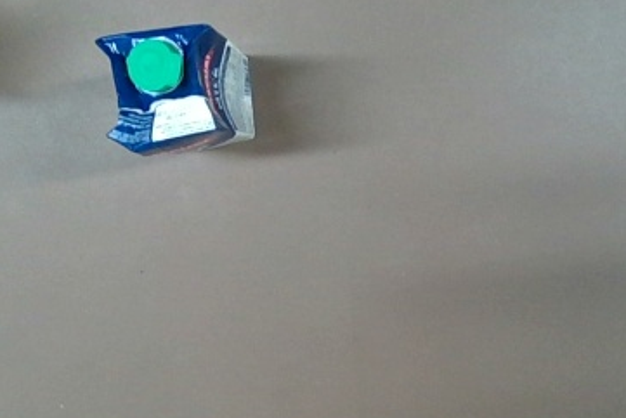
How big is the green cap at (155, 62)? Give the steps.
Physical size ≈ 3.3 cm
Endpoints: (155, 39), (155, 94)
Size in the image = 94 - 39 = 55 px
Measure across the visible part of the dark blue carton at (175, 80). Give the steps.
Physical size ≈ 7.3 cm
Endpoints: (169, 29), (184, 149)
Size in the image = √((184 - 169)² + (149 - 29)²) = 121 px
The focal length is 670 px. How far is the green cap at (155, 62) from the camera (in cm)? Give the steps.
Depth = focal length · physical size / size in the image = 670 · 3.3 / 55 = 40.2 cm
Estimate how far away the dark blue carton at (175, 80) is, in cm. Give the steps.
Depth = focal length · physical size / size in the image = 670 · 7.3 / 121 = 40.4 cm
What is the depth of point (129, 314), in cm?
62.7
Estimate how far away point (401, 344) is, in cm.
62.8
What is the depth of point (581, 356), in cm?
62.8
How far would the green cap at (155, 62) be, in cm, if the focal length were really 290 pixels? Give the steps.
Depth = focal length · physical size / size in the image = 290 · 3.3 / 55 = 17.4 cm
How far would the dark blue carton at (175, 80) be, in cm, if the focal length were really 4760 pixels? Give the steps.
Depth = focal length · physical size / size in the image = 4760 · 7.3 / 121 = 287.2 cm
